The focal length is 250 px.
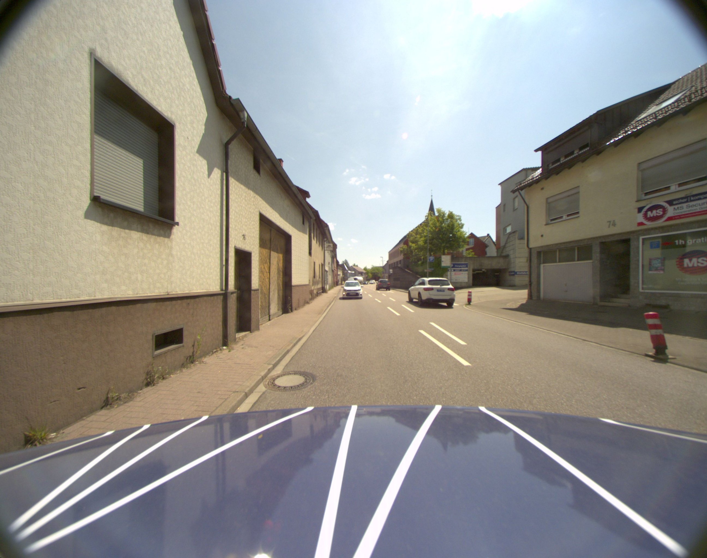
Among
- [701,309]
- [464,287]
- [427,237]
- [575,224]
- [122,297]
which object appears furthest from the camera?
[427,237]

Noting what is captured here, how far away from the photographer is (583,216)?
11.9 metres

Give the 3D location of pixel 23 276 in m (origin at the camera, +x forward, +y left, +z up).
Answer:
(2.09, 2.80, 0.04)

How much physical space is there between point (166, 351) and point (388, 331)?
6.03 meters

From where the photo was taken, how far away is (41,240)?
221 cm

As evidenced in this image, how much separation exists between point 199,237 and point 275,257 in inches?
206

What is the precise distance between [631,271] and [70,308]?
16119 mm

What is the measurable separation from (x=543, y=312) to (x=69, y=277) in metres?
15.6

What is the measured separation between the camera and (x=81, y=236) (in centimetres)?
254

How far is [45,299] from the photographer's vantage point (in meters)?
2.24

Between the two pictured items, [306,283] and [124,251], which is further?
[306,283]

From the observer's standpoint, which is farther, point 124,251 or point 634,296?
point 634,296

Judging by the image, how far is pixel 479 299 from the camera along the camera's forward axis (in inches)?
792

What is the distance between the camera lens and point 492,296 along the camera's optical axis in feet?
70.8

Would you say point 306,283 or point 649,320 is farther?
point 306,283

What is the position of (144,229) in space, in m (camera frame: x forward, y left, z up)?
(3.22, 2.73, 0.68)

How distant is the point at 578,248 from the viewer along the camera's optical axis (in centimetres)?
1235

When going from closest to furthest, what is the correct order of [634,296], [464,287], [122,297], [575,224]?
[122,297], [634,296], [575,224], [464,287]

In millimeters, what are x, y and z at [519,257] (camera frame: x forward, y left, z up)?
(26869, -17832, 2649)

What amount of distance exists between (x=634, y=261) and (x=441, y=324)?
8.34 m

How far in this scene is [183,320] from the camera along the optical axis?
3975 millimetres

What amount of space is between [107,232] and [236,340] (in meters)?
3.38

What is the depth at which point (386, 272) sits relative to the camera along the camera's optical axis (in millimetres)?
78000
